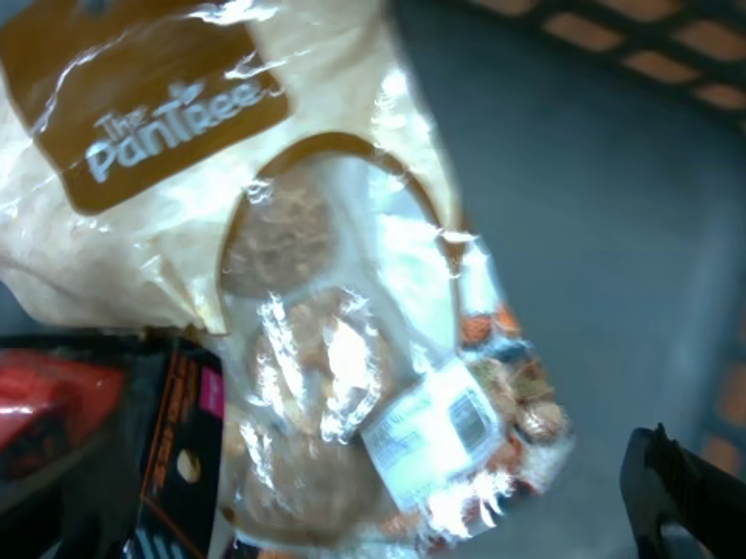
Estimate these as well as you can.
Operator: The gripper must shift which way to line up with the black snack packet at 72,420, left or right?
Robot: left
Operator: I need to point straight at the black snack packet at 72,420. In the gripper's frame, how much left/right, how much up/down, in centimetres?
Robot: left by 9.1 / down by 3.0
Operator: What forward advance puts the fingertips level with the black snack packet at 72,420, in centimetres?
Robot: 4.4
